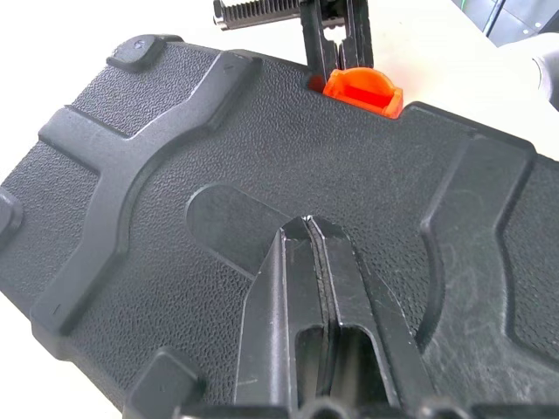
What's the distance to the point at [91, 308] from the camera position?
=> Roughly 111 millimetres.
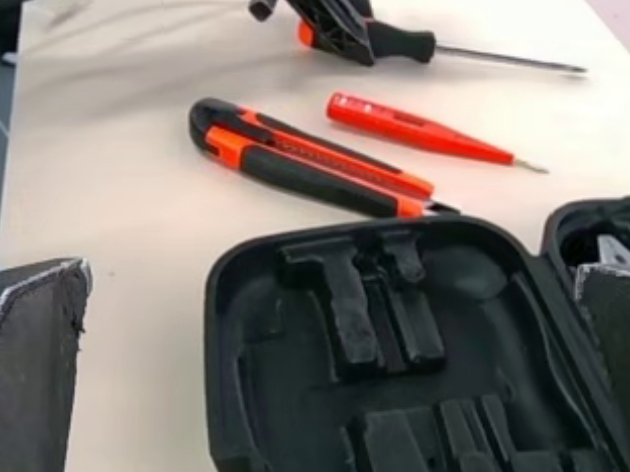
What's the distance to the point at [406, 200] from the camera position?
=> Roughly 397 millimetres.
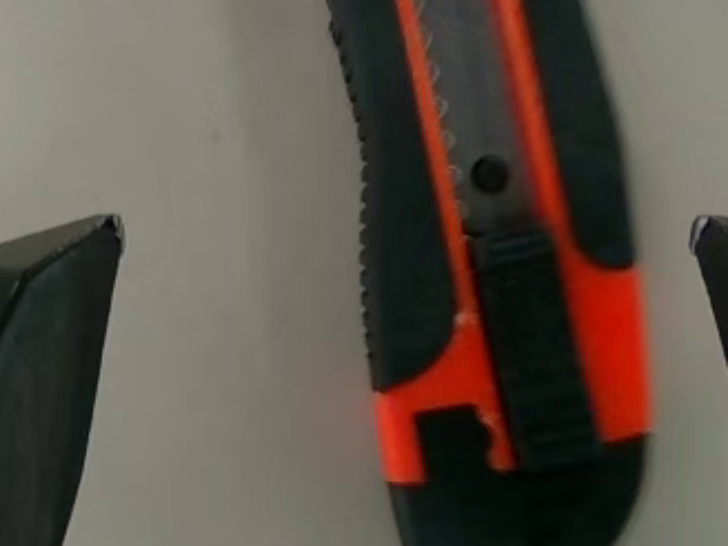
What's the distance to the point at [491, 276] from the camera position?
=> Roughly 115 millimetres.
